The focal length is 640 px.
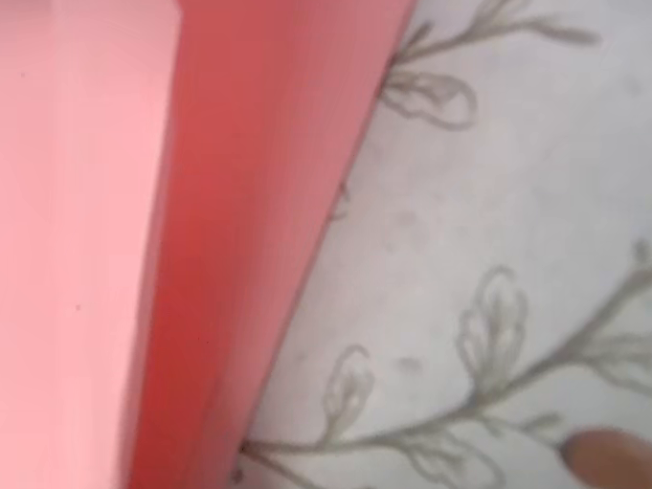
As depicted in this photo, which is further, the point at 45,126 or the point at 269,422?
the point at 45,126

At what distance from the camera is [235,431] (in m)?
0.090

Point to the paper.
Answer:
(64,189)

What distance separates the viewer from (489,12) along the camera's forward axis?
0.262 ft

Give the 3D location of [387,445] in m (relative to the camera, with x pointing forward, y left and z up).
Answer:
(0.082, -0.006, -0.021)

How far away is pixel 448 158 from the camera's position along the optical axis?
0.081 meters

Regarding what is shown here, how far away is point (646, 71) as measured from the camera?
7.3cm

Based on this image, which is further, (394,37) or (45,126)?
(45,126)

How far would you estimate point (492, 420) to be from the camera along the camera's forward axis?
0.254 feet

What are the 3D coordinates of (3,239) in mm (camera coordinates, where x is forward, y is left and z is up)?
(118, 64, 0)

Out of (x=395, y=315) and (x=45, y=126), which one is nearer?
(x=395, y=315)

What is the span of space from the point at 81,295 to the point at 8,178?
3.3cm

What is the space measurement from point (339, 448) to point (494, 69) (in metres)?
0.045

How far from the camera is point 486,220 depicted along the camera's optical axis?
0.079m

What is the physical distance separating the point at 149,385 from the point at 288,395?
0.021m

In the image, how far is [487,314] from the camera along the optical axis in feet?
0.256

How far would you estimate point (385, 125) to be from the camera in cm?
8.4

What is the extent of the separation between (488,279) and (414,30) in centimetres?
2.9
